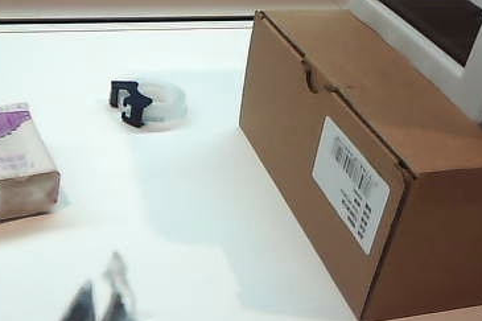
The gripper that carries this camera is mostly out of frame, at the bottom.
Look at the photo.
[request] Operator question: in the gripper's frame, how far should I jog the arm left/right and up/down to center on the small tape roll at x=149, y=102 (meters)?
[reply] left by 0.001 m / down by 0.141 m
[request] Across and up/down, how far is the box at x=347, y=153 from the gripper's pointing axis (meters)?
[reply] right by 0.099 m / down by 0.097 m
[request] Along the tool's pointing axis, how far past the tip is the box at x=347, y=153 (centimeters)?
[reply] 17.4 cm
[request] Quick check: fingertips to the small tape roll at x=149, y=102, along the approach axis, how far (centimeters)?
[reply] 29.3 cm
